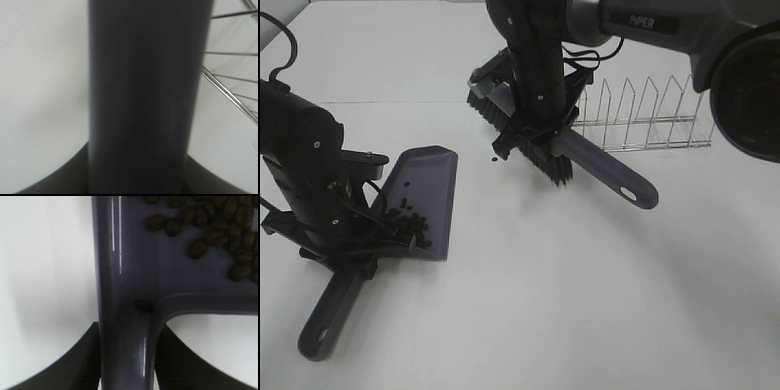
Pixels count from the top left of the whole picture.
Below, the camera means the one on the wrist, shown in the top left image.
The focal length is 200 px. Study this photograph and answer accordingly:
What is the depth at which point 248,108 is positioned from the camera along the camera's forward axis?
254 millimetres

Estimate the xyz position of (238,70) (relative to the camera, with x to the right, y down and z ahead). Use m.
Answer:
(0.125, -0.023, 0.233)

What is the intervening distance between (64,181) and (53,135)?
0.417 feet

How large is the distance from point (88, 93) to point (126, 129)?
0.395 ft

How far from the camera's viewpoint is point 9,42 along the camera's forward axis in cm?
15.6

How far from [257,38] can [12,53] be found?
0.248m

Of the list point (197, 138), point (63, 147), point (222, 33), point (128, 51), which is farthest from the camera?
point (197, 138)

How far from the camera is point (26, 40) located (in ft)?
0.523

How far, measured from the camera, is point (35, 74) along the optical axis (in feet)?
0.549

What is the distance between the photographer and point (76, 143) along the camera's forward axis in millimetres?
193

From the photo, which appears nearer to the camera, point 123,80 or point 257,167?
point 123,80

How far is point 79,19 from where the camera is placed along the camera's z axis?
168 millimetres

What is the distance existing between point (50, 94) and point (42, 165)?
68mm

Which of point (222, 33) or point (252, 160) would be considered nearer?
point (222, 33)

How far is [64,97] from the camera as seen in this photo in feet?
0.587

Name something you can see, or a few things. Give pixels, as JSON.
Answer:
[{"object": "brush handle", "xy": [147, 97]}]

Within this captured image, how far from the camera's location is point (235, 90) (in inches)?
9.45

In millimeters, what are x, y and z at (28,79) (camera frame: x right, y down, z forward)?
(-82, -9, 166)
